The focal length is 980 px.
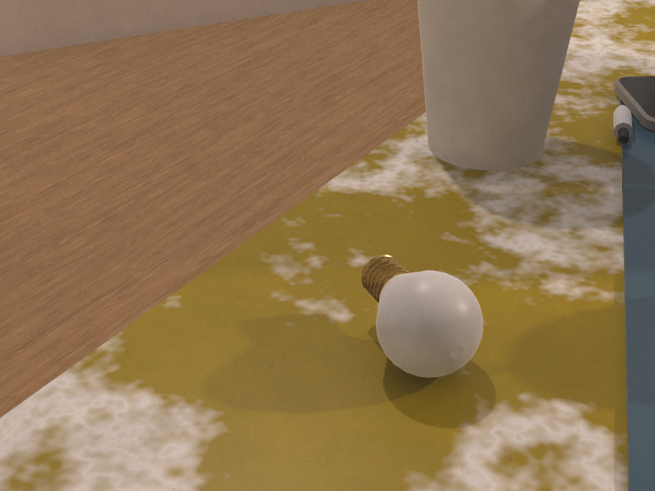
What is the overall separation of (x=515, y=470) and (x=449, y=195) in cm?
19.3

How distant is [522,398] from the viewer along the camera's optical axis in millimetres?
345

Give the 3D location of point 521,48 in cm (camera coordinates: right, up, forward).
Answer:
(9.2, 9.4, 46.6)

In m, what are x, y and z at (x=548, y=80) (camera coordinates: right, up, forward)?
(0.109, 0.082, 0.485)

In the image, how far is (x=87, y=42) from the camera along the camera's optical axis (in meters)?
3.372

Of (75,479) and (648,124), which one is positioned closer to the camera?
(75,479)

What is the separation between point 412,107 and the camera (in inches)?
112.32

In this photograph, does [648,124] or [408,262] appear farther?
[648,124]

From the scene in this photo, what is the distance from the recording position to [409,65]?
3.171 meters

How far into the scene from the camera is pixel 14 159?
255.1 cm

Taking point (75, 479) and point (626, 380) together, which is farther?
point (626, 380)

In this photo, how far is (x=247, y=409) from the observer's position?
1.115ft

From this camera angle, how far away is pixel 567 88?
60.7 centimetres

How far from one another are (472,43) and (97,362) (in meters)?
0.233

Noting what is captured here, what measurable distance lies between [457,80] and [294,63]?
275.8 centimetres

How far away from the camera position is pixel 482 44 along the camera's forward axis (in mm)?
466

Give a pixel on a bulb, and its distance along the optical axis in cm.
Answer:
(423, 317), 33.3 cm
